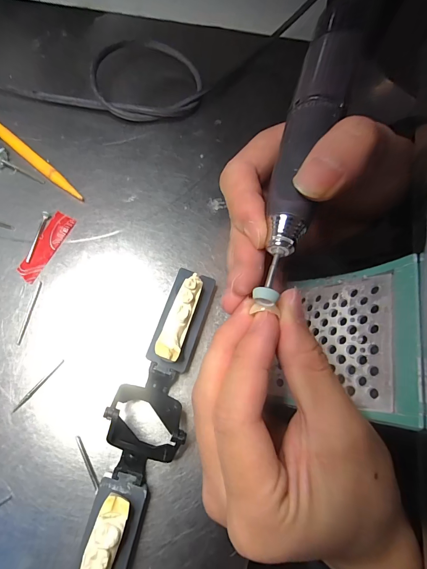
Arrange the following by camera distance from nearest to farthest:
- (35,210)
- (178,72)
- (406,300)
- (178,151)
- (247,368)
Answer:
(247,368), (406,300), (35,210), (178,151), (178,72)

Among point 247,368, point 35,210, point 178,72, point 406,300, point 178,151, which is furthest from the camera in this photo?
point 178,72

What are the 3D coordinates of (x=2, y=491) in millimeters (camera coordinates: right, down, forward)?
(-122, 119, 152)

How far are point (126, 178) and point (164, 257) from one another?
7.1 centimetres

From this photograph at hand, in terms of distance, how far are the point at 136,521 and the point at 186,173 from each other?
0.23 m

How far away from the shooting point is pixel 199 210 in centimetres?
22.9

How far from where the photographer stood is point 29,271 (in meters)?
0.20

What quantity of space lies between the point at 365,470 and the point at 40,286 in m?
0.20

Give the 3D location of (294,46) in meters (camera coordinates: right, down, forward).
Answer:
(0.067, -0.214, 0.301)

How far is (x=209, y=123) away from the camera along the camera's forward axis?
256 millimetres

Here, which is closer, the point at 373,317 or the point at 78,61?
the point at 373,317

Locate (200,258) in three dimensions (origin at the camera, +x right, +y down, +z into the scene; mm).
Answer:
(-13, -18, 217)

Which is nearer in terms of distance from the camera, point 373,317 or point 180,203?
point 373,317

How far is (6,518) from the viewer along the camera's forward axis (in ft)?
0.49

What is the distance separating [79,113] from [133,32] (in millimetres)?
95

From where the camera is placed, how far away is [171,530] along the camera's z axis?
0.527ft

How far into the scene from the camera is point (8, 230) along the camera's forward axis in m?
0.20

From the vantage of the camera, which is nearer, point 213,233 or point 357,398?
point 357,398

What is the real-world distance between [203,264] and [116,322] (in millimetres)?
72

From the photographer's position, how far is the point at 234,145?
0.25 m

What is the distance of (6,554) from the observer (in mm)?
143

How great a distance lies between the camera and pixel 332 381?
5.07 inches

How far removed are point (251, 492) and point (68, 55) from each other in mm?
355
